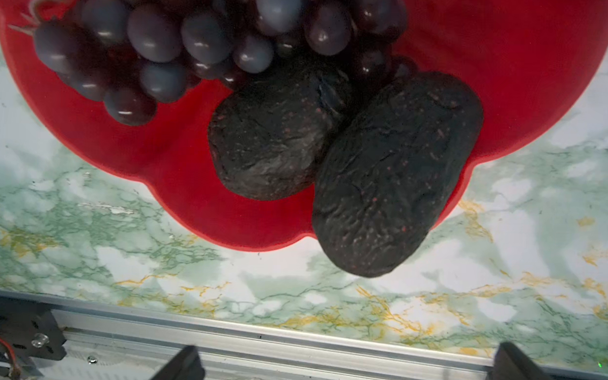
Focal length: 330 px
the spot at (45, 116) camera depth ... 167 millimetres
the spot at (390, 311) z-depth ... 258 millimetres
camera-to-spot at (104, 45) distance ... 130 millimetres
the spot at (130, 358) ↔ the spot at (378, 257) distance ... 332 millimetres
